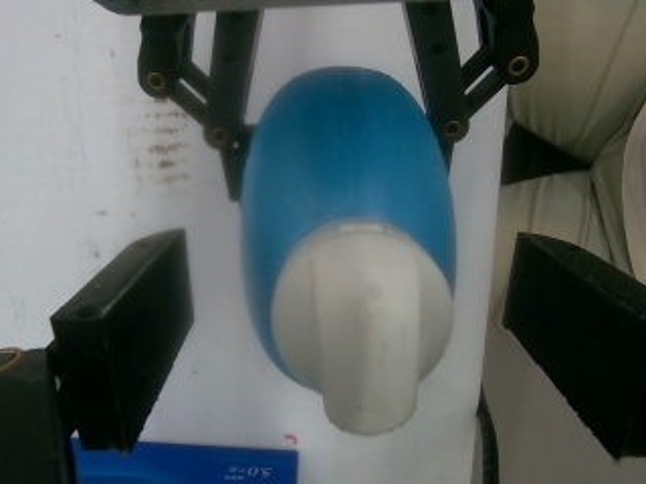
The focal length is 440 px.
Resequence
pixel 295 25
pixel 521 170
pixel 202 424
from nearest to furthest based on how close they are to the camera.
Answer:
pixel 295 25, pixel 202 424, pixel 521 170

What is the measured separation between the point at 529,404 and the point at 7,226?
1111 millimetres

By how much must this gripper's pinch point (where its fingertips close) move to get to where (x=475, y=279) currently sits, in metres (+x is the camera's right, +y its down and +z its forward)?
(0.108, 0.020, 0.217)

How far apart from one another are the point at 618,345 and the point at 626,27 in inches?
17.89

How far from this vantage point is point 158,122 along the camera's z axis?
304 mm

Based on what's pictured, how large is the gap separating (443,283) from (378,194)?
0.023 meters

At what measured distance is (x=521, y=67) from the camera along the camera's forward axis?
117mm

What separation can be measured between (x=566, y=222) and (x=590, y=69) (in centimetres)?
14.6

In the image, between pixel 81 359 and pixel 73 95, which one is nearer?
pixel 81 359

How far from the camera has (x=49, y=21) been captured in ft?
0.956

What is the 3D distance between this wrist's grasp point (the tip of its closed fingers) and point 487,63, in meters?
0.071

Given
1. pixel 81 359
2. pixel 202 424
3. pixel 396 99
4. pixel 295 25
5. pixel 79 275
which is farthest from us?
pixel 202 424

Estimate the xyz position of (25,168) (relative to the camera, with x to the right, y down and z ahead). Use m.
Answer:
(-0.215, -0.053, 0.306)

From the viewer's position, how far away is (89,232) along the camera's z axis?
0.314 meters

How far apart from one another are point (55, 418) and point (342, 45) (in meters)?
0.296

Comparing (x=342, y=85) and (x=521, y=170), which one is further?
(x=521, y=170)

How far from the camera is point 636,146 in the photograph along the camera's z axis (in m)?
0.411

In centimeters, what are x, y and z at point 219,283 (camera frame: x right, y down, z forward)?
(-7.8, 3.1, 32.3)

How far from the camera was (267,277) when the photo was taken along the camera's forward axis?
100 millimetres

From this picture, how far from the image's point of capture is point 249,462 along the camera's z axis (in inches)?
12.80

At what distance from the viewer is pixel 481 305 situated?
335mm

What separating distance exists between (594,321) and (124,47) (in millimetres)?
322

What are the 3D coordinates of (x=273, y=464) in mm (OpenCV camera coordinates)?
(-37, 167, 326)

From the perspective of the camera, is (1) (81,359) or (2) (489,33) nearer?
(1) (81,359)

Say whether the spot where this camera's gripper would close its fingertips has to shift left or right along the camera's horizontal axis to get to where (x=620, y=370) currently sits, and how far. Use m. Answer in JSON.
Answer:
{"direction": "right", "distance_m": 0.043}

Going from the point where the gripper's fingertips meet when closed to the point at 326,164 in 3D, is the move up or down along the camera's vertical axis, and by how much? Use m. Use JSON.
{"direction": "up", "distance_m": 0.025}

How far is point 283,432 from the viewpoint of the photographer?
0.344m
